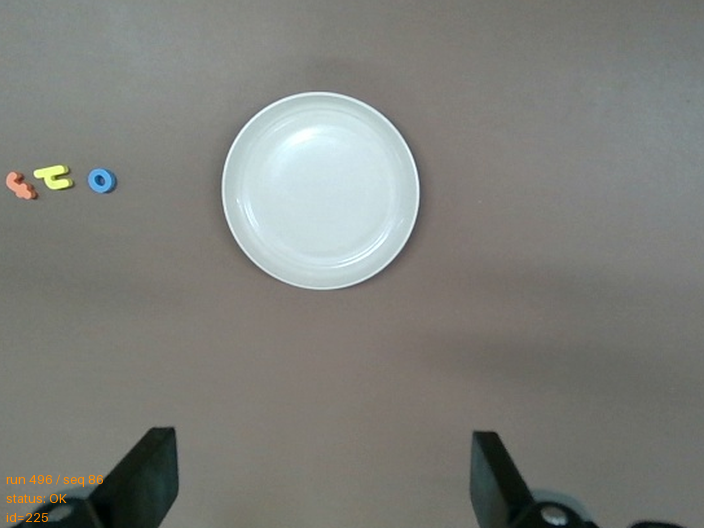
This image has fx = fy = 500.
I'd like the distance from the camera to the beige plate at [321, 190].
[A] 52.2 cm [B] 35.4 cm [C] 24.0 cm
[A] 52.2 cm
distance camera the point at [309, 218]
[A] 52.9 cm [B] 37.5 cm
[A] 52.9 cm
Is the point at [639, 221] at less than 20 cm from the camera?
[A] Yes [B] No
[B] No
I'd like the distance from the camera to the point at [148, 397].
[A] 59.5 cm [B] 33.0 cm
[A] 59.5 cm
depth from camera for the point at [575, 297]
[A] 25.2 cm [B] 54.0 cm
[B] 54.0 cm
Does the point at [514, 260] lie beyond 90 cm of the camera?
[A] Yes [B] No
[B] No
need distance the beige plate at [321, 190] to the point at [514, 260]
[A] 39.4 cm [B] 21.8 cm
[B] 21.8 cm
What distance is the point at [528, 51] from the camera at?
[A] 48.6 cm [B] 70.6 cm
[A] 48.6 cm
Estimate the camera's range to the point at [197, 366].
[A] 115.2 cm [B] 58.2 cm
[B] 58.2 cm
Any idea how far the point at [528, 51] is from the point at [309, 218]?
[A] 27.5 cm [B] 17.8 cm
[A] 27.5 cm
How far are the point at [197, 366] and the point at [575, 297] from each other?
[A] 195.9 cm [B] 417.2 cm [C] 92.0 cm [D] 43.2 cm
[D] 43.2 cm
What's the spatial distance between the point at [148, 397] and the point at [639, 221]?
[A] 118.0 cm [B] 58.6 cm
[B] 58.6 cm
